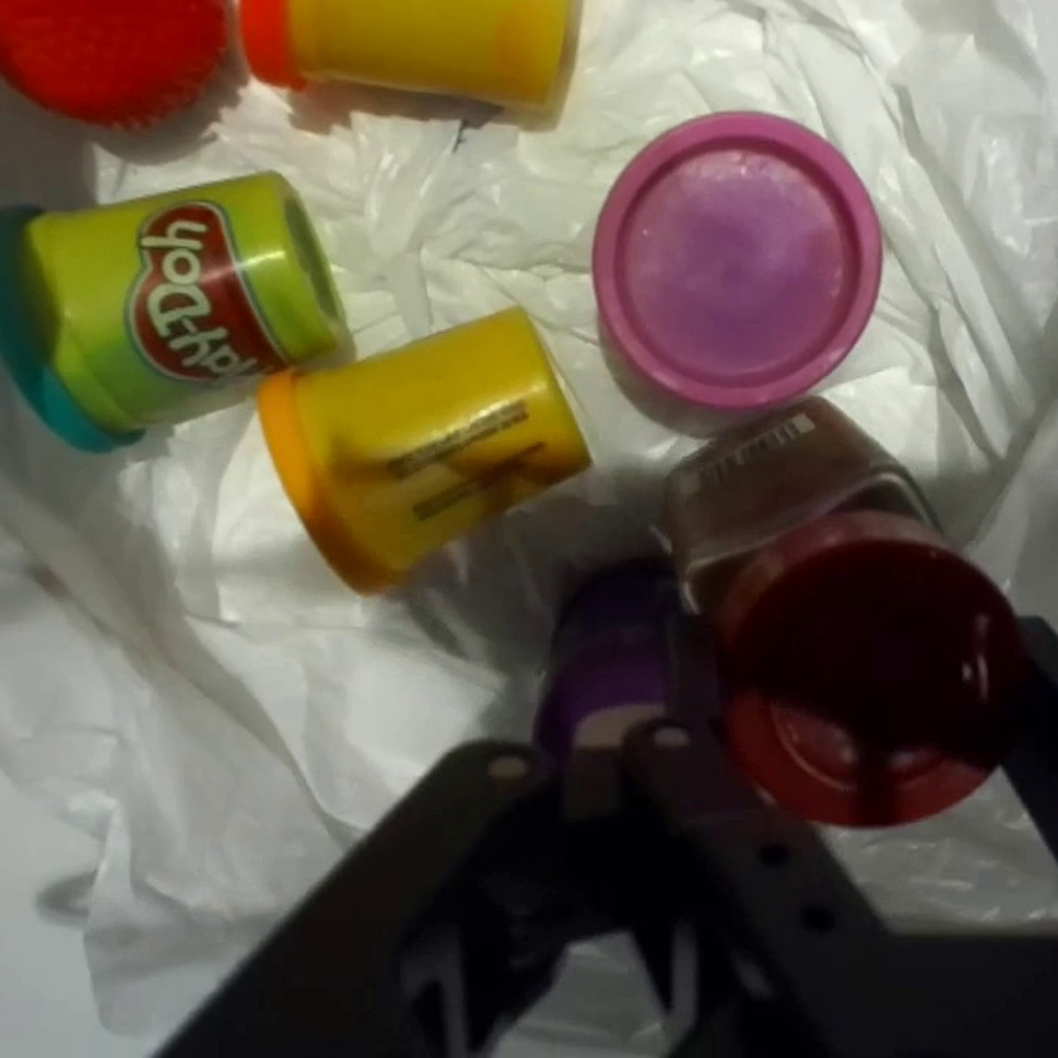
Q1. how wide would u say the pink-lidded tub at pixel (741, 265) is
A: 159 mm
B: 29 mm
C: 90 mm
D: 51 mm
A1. D

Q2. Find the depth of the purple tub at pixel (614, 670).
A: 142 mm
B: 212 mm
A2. B

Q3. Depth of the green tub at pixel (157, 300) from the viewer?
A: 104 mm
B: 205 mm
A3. B

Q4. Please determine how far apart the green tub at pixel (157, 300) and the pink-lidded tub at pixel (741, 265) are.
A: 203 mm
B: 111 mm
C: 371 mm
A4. B

